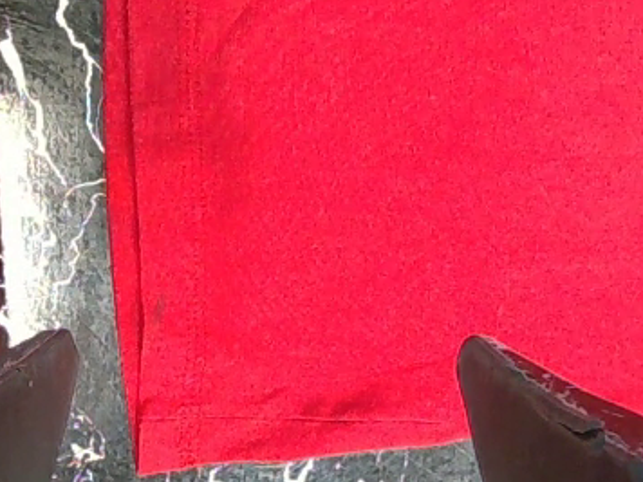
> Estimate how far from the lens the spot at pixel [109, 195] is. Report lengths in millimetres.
253 mm
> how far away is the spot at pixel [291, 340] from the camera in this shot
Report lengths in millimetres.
282 mm
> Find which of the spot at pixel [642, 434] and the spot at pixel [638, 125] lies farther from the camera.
the spot at pixel [638, 125]
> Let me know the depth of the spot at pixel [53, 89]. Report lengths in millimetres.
241 mm
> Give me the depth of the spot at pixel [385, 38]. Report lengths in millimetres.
265 mm
